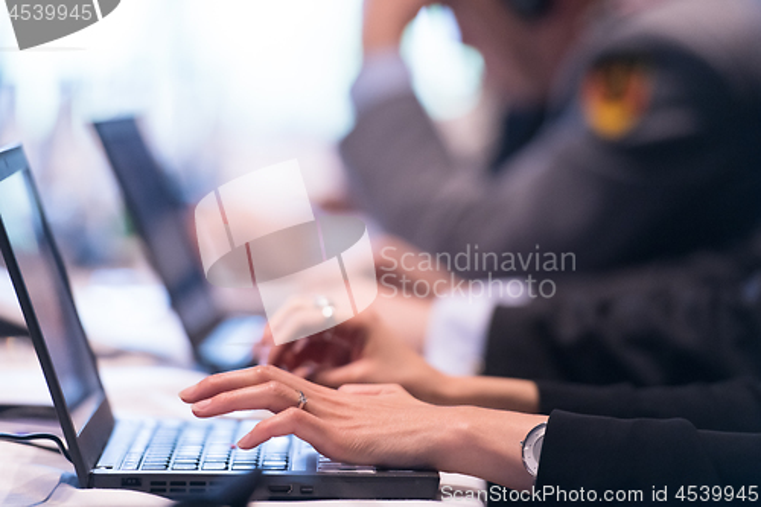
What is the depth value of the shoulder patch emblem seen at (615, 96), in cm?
83.3 centimetres
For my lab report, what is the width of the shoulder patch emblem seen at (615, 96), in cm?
6.1 centimetres
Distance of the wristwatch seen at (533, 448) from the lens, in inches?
21.1 inches
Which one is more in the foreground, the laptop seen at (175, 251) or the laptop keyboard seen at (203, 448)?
the laptop keyboard
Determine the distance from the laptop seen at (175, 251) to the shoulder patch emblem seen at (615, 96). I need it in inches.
16.4 inches
